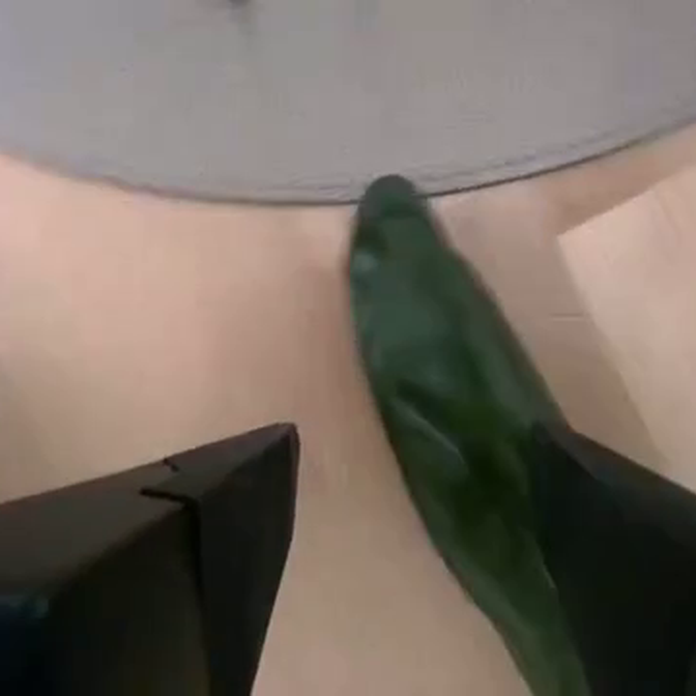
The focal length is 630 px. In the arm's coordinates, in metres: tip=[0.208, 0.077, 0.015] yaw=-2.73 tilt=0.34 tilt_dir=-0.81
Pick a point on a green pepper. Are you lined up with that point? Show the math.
Green pepper: at (463, 399)
Going straight down, the gripper lands at: (409, 437)
Offset right in the image: about 0.010 m
Offset up in the image: about 0.009 m
Image right, in the arm's axes = (cos(yaw), sin(yaw)) = (cos(-2.73), sin(-2.73)) = (-0.916, -0.400)
Image up, in the arm's axes = (-sin(yaw), cos(yaw)) = (0.400, -0.916)
Move = offset right * image right + offset up * image up = 0.010 * (-0.916, -0.400) + 0.009 * (0.400, -0.916) = (-0.006, -0.012) m
Target = tip + move = (0.208, 0.077) + (-0.006, -0.012) = (0.202, 0.065) m
Distance to move = sqrt((-0.006)^2 + (-0.012)^2) = 0.013 m
Lined up (within 0.02 m)? 0.013 < 0.02, so yes
